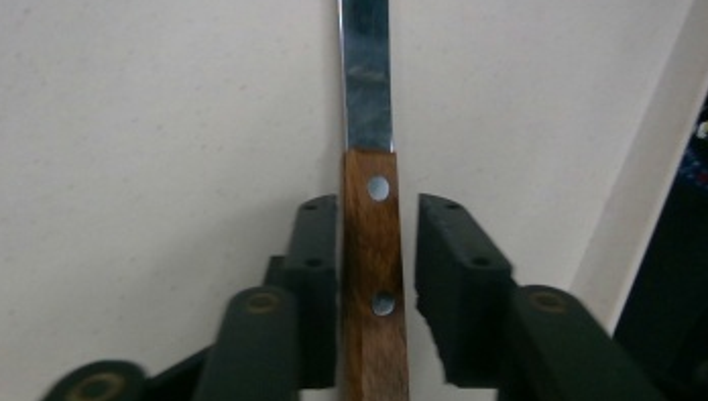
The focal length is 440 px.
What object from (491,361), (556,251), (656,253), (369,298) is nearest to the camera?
(491,361)

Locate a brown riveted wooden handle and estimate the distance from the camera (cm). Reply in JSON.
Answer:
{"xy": [377, 263], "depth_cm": 9.4}

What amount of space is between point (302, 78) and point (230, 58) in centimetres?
1.8

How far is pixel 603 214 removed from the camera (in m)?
0.15

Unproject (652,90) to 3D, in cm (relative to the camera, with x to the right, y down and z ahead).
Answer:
(10.7, -4.0, 16.1)

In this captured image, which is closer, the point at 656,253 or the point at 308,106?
the point at 308,106

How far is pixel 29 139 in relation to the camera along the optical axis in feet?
0.29

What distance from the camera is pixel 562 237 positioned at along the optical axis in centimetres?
14.0

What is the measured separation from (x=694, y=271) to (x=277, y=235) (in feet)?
0.53

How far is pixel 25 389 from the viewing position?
0.279ft

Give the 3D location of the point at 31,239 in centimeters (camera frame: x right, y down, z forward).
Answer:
(-6.6, 0.8, 8.8)

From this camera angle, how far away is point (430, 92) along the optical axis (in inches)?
5.00

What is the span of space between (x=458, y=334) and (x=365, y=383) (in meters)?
0.03

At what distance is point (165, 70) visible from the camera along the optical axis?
0.10 metres

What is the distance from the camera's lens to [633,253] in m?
0.14

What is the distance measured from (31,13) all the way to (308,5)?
6.3cm

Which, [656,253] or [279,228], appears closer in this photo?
[279,228]

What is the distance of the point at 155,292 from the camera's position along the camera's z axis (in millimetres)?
96
